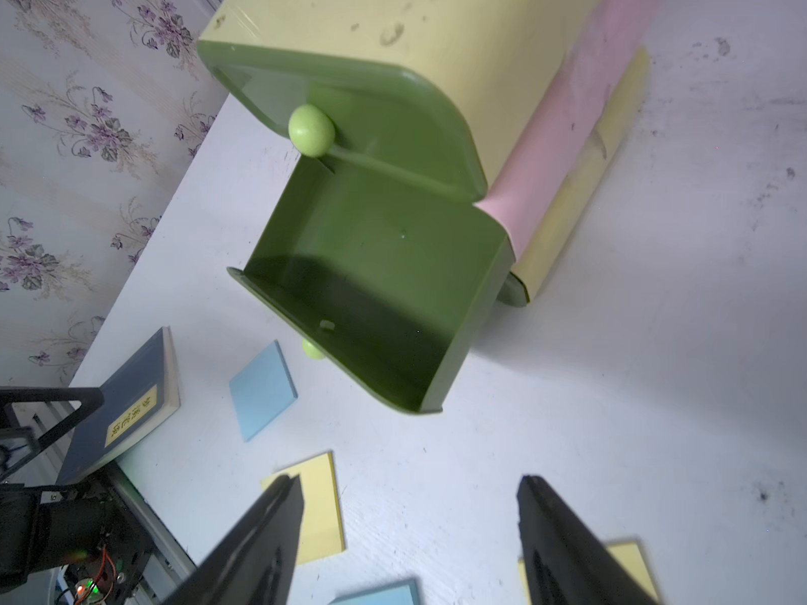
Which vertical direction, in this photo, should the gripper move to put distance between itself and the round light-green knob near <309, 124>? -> down
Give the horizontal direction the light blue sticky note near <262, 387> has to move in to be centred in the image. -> right
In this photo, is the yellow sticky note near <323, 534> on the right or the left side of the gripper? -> left
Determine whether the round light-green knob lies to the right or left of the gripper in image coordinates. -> left
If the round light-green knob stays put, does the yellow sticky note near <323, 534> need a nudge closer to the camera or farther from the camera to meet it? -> closer
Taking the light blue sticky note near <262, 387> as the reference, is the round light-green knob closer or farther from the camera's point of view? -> closer
